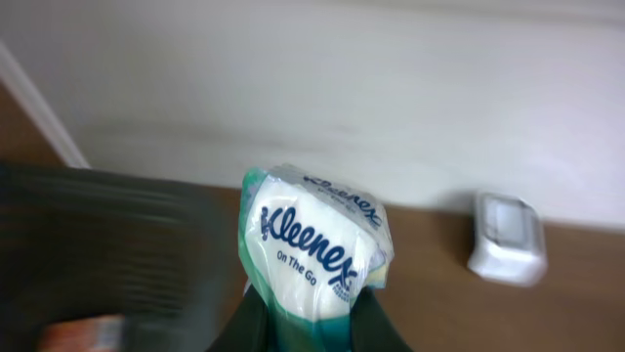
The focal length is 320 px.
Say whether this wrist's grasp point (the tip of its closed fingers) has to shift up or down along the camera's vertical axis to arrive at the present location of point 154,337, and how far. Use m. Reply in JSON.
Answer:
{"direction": "down", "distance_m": 0.175}

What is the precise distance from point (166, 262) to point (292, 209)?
51.8 centimetres

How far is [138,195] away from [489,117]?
2.087ft

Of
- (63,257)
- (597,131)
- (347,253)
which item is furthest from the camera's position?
(63,257)

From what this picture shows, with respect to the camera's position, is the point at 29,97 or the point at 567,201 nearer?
the point at 29,97

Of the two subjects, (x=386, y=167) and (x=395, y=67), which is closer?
(x=395, y=67)

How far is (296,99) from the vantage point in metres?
0.49

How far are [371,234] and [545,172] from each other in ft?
1.95

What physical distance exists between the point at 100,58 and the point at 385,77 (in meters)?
0.42

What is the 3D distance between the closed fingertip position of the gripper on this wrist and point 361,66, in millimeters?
397

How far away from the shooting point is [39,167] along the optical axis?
550 mm

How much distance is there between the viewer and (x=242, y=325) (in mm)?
65

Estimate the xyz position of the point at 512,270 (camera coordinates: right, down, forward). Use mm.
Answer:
(320, 151, 507)

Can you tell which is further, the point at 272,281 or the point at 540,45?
the point at 540,45

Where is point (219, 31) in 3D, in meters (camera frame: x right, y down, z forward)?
(-0.127, -0.194, 0.423)

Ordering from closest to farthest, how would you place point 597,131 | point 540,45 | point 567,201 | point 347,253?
point 347,253 < point 540,45 < point 597,131 < point 567,201

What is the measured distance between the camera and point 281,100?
49.0 centimetres

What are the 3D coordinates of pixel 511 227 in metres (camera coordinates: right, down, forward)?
(0.324, 0.083, 0.516)

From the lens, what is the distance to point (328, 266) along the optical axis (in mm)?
76

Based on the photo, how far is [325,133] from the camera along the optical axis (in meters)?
0.53

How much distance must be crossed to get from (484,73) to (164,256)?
0.56m

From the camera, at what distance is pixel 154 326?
0.42 m

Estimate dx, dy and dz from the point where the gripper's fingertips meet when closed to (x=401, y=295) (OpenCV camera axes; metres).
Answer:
(0.142, 0.156, 0.409)

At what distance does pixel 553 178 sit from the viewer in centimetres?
54.3

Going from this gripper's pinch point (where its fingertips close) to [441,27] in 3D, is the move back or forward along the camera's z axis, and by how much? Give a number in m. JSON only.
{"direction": "forward", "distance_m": 0.296}

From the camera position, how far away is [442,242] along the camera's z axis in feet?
1.90

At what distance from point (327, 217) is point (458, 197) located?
587mm
